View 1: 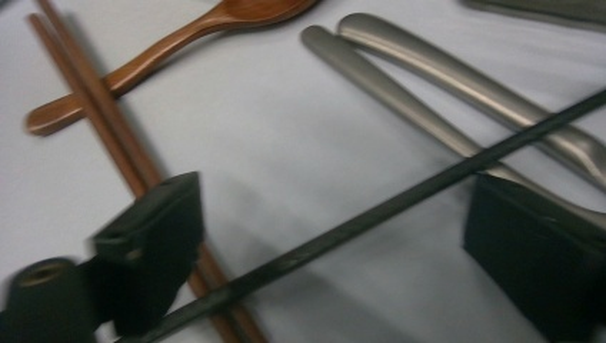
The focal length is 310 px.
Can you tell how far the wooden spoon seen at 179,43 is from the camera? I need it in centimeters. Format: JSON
{"result_cm": 15.8}
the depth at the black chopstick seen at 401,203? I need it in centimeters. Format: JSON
{"result_cm": 10.4}
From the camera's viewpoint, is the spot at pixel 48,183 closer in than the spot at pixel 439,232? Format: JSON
{"result": false}
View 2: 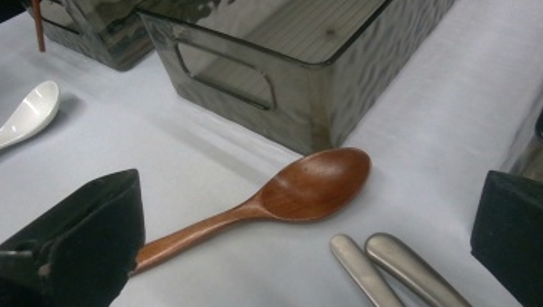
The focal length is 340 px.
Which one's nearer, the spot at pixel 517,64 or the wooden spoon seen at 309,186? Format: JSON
{"result": "wooden spoon seen at 309,186"}
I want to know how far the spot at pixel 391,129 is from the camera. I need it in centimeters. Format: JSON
{"result_cm": 22.7}
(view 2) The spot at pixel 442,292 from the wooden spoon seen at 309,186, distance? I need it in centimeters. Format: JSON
{"result_cm": 8.3}
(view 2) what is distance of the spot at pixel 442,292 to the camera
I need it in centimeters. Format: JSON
{"result_cm": 15.3}
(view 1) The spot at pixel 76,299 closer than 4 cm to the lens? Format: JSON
{"result": false}
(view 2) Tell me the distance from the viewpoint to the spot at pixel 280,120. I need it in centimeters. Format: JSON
{"result_cm": 21.0}
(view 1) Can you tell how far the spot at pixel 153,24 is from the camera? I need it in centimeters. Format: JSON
{"result_cm": 18.5}
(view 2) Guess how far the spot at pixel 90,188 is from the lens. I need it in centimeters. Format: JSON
{"result_cm": 7.4}
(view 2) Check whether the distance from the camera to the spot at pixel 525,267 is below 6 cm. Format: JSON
{"result": false}
